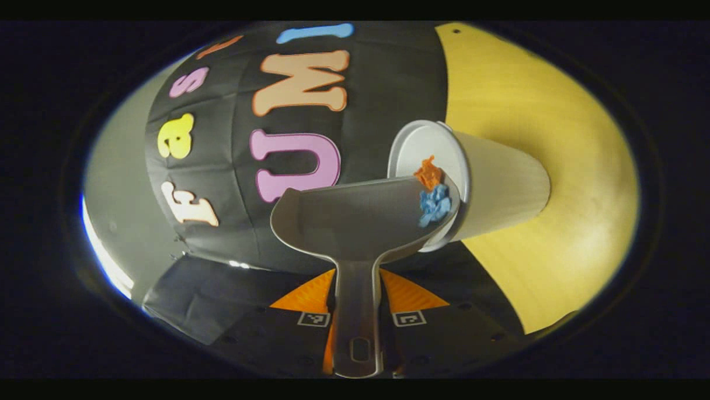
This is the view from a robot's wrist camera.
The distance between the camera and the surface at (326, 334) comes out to 53mm.
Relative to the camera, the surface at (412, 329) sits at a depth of 54mm.
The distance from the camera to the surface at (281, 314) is 65mm.
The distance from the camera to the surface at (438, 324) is 54mm.
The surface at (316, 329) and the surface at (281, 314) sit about 20mm from each other.
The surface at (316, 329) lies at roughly 57mm from the camera.
